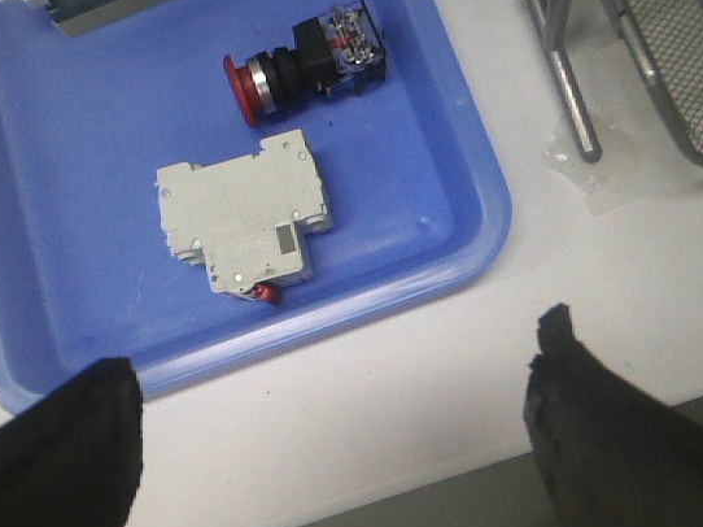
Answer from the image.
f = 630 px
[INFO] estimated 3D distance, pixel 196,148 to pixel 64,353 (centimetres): 12.7
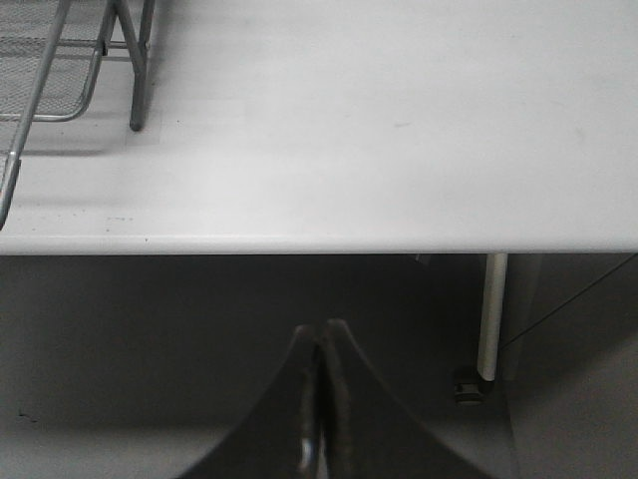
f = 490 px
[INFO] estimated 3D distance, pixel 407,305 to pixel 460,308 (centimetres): 12.5
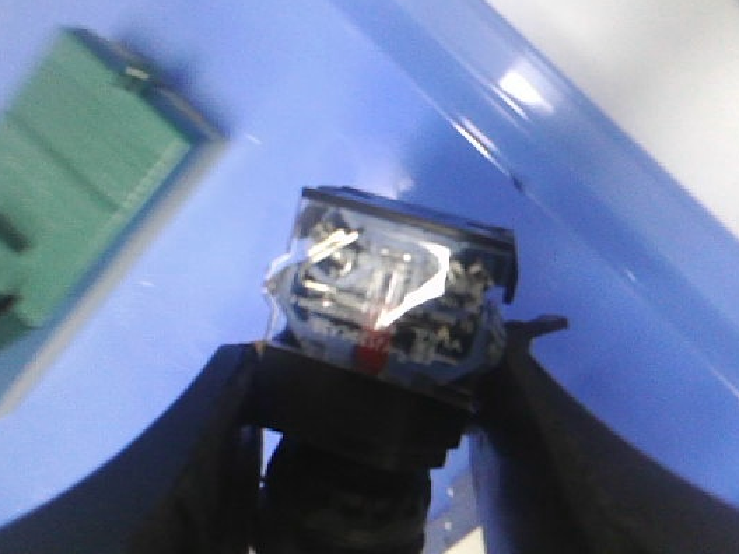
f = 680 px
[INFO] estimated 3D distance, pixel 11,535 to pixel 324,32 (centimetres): 16.1
